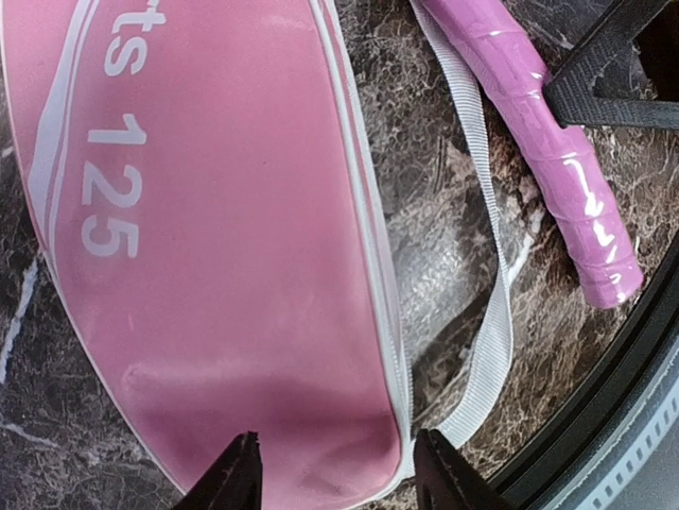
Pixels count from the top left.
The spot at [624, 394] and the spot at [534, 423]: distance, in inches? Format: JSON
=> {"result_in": 2.8}
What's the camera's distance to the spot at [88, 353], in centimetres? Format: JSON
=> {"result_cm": 11.5}
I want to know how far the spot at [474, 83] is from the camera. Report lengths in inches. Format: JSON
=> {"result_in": 5.0}
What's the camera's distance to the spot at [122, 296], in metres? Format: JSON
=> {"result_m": 0.112}
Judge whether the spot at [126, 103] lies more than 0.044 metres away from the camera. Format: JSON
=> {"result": true}
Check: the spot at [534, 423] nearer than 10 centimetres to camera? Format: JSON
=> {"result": false}
